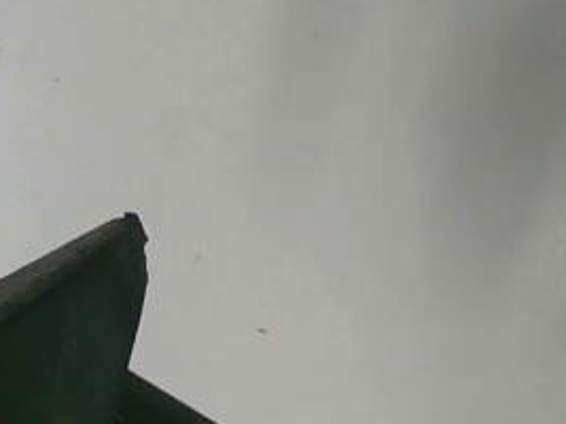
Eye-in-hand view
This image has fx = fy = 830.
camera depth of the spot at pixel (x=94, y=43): 313 millimeters
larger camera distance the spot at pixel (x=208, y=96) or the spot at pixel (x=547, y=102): the spot at pixel (x=208, y=96)
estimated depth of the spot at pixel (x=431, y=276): 257 millimeters
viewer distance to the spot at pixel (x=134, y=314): 153 millimeters
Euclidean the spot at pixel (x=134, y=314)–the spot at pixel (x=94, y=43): 185 millimeters
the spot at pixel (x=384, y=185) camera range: 260 millimeters
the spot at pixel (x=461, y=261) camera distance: 251 millimeters
